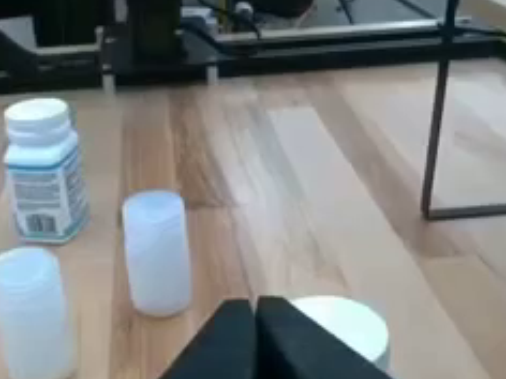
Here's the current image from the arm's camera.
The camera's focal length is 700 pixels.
(1) Ignoring the half of the frame that the white-capped bottle at x=43, y=176 is missing from, which half remains to look at, left or right?
Solution: Left
(2) If you pull the white-capped bottle at x=43, y=176 toward the centre of the photo, on which side of it are you, right or left?
Solution: Right
